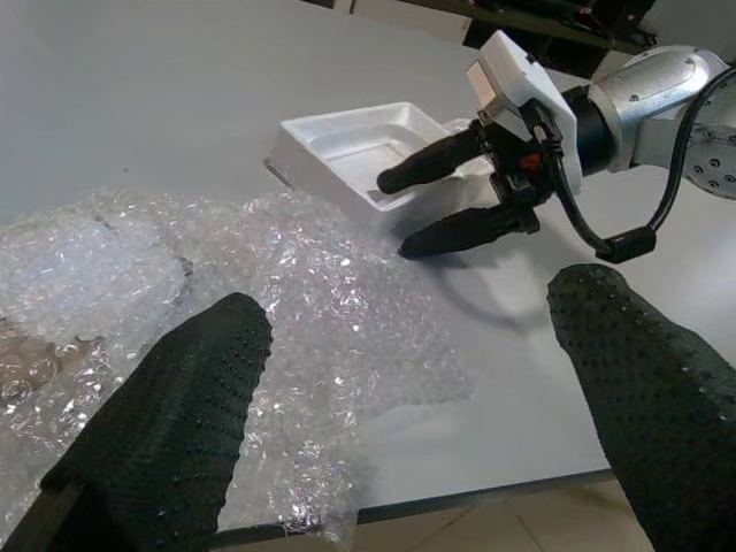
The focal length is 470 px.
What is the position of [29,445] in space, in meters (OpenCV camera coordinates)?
(-0.104, 0.051, 0.143)

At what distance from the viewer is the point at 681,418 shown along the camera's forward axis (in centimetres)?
6.5

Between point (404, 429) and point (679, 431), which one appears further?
point (404, 429)

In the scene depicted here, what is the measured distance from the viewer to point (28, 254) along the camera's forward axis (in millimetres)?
163

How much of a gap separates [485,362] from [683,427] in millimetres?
188

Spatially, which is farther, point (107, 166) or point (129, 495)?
point (107, 166)

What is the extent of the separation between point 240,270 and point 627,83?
24.4 cm

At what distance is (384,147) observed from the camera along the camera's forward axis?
392mm

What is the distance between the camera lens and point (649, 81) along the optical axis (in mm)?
268

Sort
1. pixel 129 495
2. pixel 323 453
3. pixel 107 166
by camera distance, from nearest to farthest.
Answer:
pixel 129 495 → pixel 323 453 → pixel 107 166

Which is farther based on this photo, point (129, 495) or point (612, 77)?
point (612, 77)

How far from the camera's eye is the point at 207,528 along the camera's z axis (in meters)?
0.071

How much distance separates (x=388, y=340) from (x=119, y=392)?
17.2cm

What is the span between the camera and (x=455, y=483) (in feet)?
0.646

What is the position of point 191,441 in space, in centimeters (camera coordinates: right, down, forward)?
(-2.5, 2.3, 6.6)

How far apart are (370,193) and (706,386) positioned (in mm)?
281

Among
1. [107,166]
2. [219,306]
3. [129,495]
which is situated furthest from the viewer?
[107,166]

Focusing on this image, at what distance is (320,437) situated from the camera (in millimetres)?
188

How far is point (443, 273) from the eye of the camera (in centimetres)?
29.3

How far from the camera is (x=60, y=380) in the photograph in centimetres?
15.3

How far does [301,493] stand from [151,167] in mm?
211

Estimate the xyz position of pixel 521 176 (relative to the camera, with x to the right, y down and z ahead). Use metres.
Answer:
(0.086, -0.057, 0.263)

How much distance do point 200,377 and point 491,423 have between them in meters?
0.184
